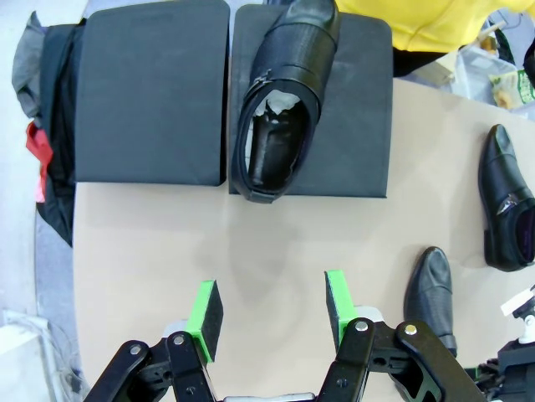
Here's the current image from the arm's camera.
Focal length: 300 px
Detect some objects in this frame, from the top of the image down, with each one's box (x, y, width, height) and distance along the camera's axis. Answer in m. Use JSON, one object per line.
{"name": "black leather shoe", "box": [232, 0, 107, 204], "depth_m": 0.342}
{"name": "black cloth", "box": [38, 21, 46, 225], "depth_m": 0.579}
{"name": "snack bag", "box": [489, 70, 46, 40], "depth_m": 1.306}
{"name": "red cloth", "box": [26, 121, 27, 77], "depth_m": 0.727}
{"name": "black leather shoe", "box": [478, 125, 57, 146], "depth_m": 0.404}
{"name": "black leather shoe", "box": [404, 247, 53, 110], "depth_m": 0.409}

